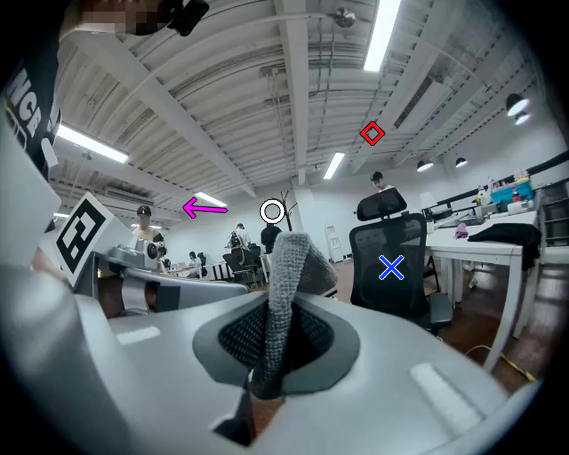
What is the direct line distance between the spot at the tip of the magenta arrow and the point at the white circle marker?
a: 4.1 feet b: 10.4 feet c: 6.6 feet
b
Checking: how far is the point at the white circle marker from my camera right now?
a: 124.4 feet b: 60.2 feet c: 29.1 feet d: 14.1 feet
d
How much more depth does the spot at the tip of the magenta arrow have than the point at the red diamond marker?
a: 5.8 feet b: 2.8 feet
a
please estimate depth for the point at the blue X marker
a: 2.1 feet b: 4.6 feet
a
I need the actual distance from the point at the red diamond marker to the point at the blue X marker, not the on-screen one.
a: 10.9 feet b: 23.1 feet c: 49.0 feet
a
